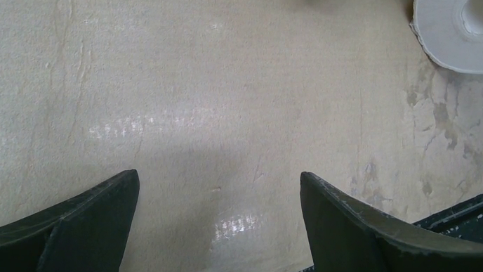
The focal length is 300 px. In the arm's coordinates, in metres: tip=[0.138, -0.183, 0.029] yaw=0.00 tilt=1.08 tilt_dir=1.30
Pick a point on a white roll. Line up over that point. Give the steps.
White roll: at (470, 17)
Spot straight below the gripper: (200, 178)
Gap right in the picture ≈ 0.215 m
Gap up in the picture ≈ 0.132 m
Picture right, in the arm's axes = (cos(yaw), sin(yaw)) = (cos(0.00), sin(0.00)) = (1.000, 0.000)
Picture up, in the arm's axes = (-sin(yaw), cos(yaw)) = (0.000, 1.000)
Move = gap right · picture right + gap up · picture up = 0.215 · (1.000, 0.000) + 0.132 · (0.000, 1.000) = (0.215, 0.132) m
New position = tip + move = (0.138, -0.183) + (0.215, 0.132) = (0.353, -0.051) m
Distance to move = √(0.215² + 0.132²) = 0.252 m
Lined up to begin with (within 0.02 m)? 0.252 ≥ 0.02, so no
